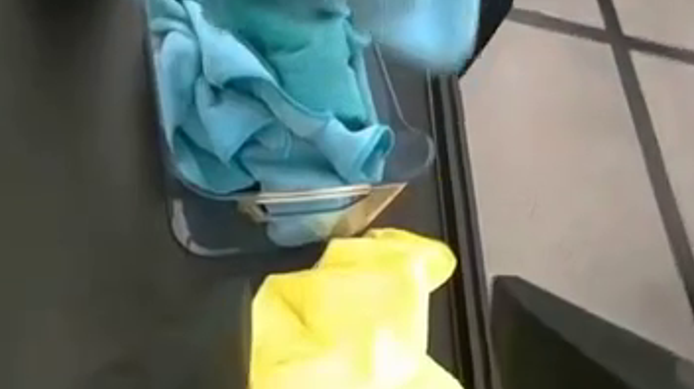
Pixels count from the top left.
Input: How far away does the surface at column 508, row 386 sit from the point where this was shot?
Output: Roughly 100 mm from the viewpoint.
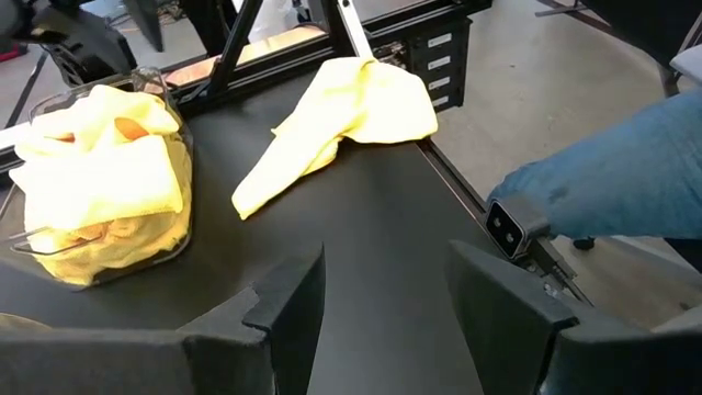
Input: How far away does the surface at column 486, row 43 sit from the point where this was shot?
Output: Roughly 2031 mm from the viewpoint.
